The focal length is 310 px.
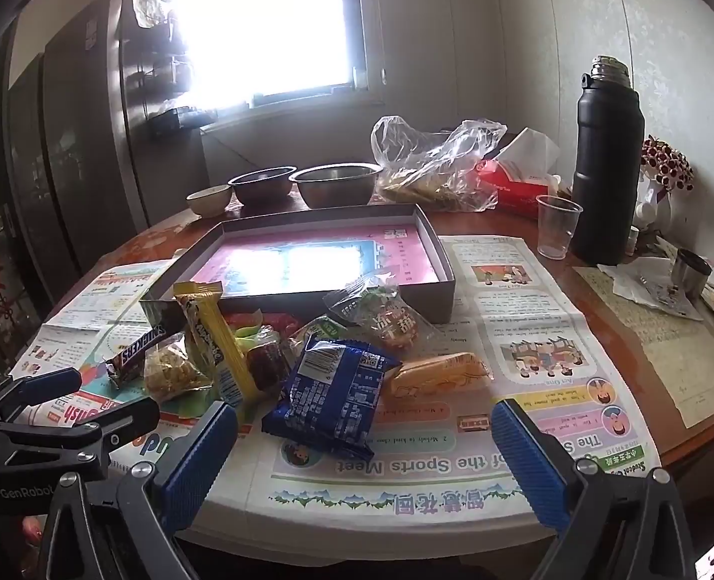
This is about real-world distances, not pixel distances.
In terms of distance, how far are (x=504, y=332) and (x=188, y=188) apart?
1440 millimetres

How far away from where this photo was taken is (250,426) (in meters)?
0.179

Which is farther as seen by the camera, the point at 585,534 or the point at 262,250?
the point at 262,250

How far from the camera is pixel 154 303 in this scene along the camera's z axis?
0.252m

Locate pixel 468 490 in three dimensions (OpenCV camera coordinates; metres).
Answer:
(0.060, 0.107, 0.131)

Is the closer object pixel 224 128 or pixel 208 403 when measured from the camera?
pixel 208 403

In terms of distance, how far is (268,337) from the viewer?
0.660 ft

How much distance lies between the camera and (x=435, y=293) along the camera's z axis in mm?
240

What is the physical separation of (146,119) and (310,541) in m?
1.335

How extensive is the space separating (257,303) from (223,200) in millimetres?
500

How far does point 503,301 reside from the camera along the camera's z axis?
276mm

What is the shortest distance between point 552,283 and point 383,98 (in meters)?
1.326

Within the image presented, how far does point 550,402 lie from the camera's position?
6.70 inches

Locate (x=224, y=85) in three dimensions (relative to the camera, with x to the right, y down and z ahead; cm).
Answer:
(-69.5, -108.5, 124.0)

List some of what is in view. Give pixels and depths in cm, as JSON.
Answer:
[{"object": "plastic bag", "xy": [435, 163], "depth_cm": 42.7}, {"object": "shallow grey box", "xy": [445, 284], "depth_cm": 23.6}, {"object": "orange pack", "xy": [440, 372], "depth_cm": 17.8}, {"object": "red tissue box", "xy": [513, 186], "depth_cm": 48.0}, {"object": "yellow Alpenliebe stick", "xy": [214, 339], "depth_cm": 18.5}, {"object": "black thermos", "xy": [605, 163], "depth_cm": 27.1}]

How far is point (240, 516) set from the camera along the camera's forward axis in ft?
0.417

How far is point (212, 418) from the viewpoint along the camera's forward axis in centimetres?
9.1

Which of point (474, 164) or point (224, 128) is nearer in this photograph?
point (474, 164)
